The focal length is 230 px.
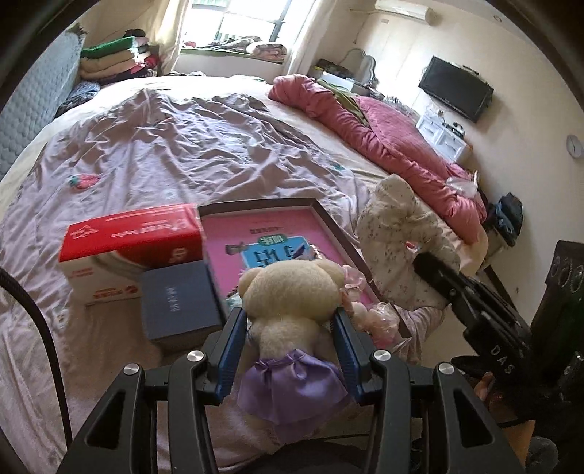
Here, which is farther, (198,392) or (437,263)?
(437,263)

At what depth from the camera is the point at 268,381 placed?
94 mm

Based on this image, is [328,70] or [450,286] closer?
[450,286]

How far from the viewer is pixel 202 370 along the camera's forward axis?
0.072m

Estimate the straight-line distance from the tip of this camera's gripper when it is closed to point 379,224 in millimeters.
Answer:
89

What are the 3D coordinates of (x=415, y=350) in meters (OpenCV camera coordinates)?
(0.226, 0.172, 0.332)

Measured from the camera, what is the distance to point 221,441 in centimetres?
15.8

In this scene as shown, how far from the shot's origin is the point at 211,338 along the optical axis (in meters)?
0.091

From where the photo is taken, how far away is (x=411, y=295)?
0.146m

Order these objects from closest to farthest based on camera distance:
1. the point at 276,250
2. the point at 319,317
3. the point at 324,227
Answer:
the point at 319,317
the point at 276,250
the point at 324,227

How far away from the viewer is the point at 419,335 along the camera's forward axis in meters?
0.341

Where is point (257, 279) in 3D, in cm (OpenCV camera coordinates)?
(-1.8, 1.3, 12.4)

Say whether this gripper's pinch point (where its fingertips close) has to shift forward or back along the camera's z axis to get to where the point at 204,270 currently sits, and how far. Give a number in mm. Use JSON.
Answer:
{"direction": "forward", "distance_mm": 87}

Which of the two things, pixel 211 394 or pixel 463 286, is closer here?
pixel 211 394

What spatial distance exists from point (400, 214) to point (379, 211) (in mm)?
16

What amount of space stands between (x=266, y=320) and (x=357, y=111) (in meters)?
1.187

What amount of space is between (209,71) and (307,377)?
3059 millimetres

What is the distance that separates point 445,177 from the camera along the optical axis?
0.816 meters

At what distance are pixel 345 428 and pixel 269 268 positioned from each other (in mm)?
295

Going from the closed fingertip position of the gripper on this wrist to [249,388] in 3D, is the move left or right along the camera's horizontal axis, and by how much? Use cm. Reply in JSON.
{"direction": "left", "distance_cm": 2.0}

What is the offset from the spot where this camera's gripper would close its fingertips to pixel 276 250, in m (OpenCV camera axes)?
(-0.019, -0.041, 0.206)

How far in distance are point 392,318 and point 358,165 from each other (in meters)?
0.608

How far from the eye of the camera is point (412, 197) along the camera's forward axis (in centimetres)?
14.8

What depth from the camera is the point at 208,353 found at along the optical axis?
0.264 feet

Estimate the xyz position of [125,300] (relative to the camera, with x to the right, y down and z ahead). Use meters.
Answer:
(-0.198, 0.055, 0.214)

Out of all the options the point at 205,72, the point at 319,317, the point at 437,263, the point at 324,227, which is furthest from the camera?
the point at 205,72

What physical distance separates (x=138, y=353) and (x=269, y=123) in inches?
28.14
